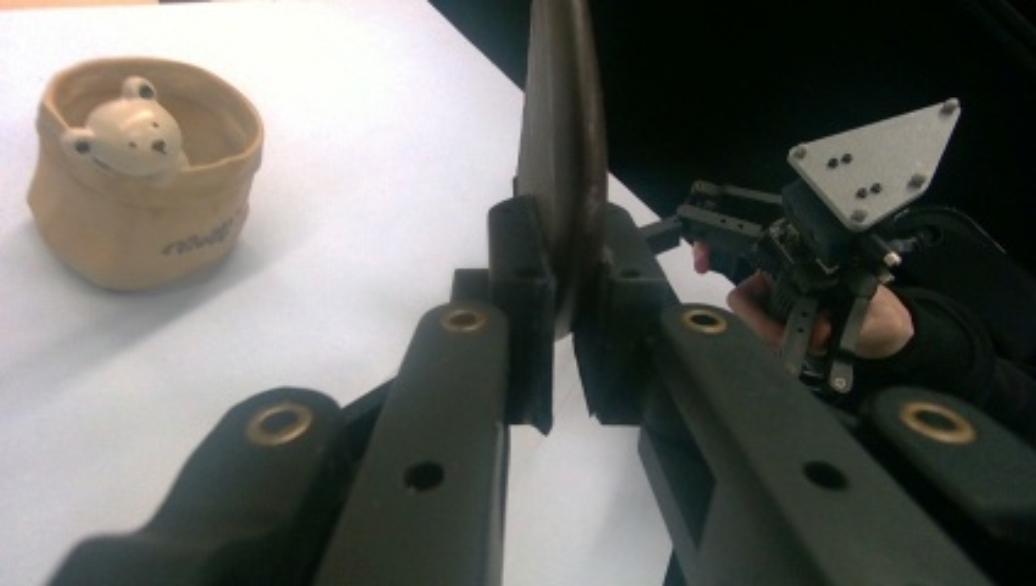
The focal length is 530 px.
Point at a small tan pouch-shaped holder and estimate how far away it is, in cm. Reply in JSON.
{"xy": [135, 225], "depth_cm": 21.6}
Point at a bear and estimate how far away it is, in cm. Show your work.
Location: (128, 140)
Edges: (104, 168), (168, 112)
Span in the image = sqrt((168 - 104)**2 + (168 - 112)**2) = 85 px
Physical span ~ 2.9 cm
Distance from the camera = focal length * physical span / span in the image = 530 * 2.9 / 85 = 18.1 cm
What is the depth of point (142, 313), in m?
0.24
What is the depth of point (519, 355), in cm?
8.9
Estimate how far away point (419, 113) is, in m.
0.45
